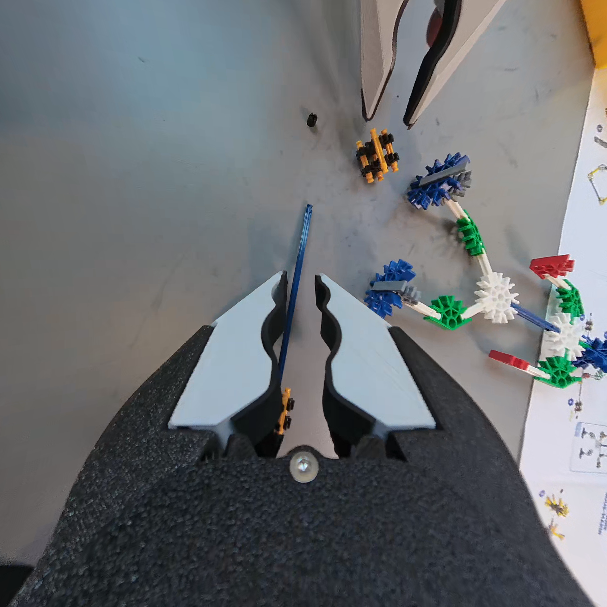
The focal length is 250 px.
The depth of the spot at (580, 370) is 23.2 cm.
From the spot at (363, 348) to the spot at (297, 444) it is 11.2 cm.
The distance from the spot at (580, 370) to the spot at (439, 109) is 25.8 cm.
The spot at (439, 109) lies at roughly 18.5 cm from the camera.
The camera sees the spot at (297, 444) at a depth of 16.5 cm.
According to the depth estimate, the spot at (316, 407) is 16.7 cm from the camera.
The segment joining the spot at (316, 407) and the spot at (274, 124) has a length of 17.9 cm.
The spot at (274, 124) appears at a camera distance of 15.5 cm.
